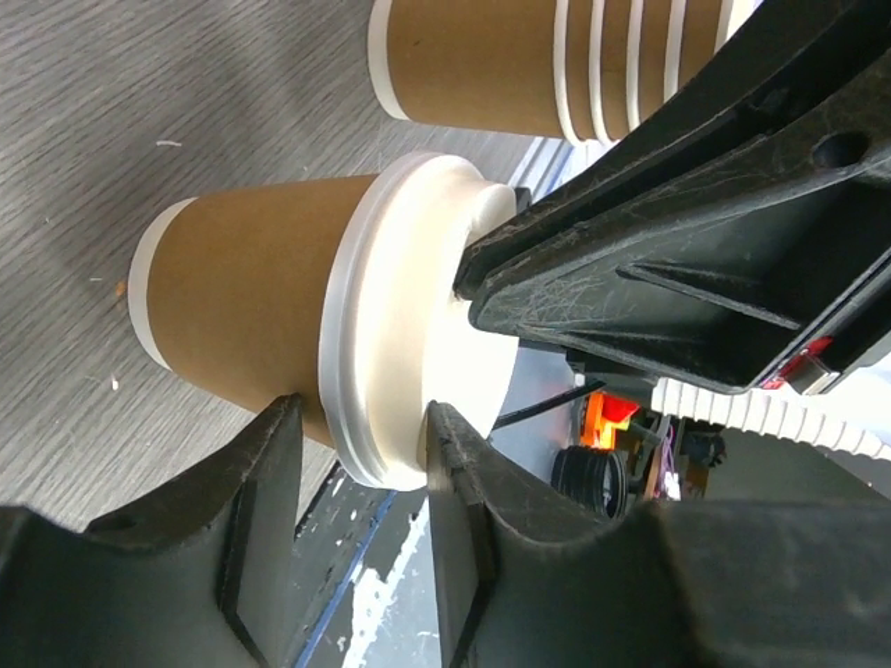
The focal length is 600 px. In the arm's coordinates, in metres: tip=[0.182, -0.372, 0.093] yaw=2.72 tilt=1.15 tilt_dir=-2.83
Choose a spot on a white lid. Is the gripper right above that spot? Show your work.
White lid: pixel (407, 358)
Spot straight below the gripper: (205, 378)
Error right in the image ~ -0.009 m, ignoring height (the point only appears right of the landing spot because of the viewpoint)
Error up in the image ~ 0.018 m
Image right, in the arm's axes = (cos(yaw), sin(yaw)) = (cos(2.72), sin(2.72)) = (-0.912, 0.409)
Image up, in the arm's axes = (-sin(yaw), cos(yaw)) = (-0.409, -0.912)
Move = error right * image right + error up * image up = -0.009 * (-0.912, 0.409) + 0.018 * (-0.409, -0.912) = (0.001, -0.020) m
Target = tip + move = (0.182, -0.372) + (0.001, -0.020) = (0.183, -0.392) m
Distance to move = sqrt(0.001**2 + (-0.020)**2) = 0.02002 m
Lined up (within 0.02 m)? 0.02002 >= 0.02, so no
